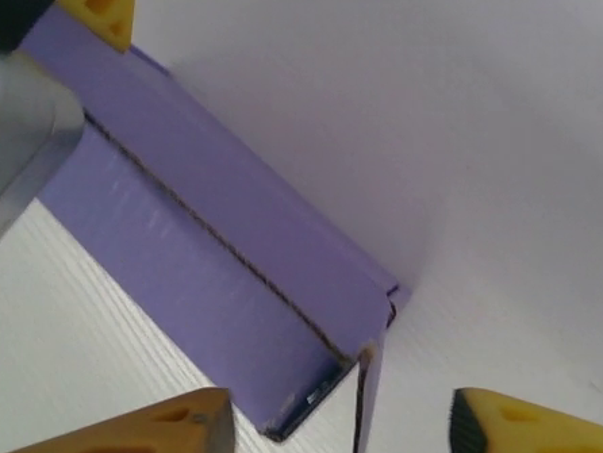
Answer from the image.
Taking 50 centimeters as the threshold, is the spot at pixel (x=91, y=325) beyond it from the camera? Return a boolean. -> False
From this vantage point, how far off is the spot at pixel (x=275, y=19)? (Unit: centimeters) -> 23.7 centimeters.
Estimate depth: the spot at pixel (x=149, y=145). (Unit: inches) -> 5.5 inches.
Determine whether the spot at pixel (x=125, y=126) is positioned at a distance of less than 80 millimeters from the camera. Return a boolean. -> False
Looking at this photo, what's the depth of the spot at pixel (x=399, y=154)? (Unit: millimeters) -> 220 millimeters.
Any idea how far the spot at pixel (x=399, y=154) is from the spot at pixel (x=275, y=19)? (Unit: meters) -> 0.084 meters.
